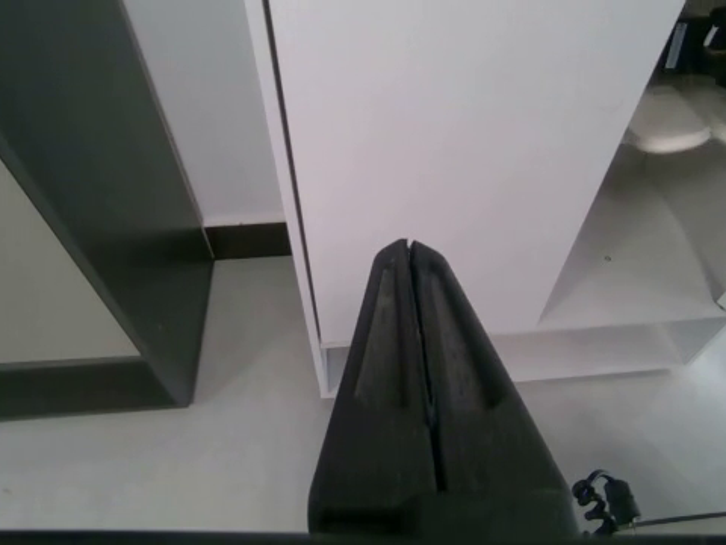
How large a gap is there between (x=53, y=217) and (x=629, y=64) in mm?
334

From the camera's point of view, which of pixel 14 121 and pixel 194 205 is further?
pixel 194 205

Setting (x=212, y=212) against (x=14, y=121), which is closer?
(x=14, y=121)

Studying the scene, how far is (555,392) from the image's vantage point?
0.52m

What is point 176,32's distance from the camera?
431mm

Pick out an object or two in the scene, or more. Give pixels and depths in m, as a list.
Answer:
- pale floor (159, 439): 0.489 m

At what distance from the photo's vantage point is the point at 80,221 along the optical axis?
0.33 m

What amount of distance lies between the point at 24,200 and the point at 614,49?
0.33 m

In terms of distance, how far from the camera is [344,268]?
1.157 feet

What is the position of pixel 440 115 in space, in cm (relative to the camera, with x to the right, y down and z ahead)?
(4.2, -8.3, 26.4)

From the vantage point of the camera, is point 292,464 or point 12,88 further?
point 292,464

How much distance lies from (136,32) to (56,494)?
424 mm

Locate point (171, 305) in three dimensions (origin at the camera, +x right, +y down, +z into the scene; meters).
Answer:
(-0.184, 0.032, 0.478)

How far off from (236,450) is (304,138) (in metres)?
0.34

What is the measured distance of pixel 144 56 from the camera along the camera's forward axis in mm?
446

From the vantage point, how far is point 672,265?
1.546 ft

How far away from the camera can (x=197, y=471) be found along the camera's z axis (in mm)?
468

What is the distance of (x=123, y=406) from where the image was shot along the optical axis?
0.50 meters
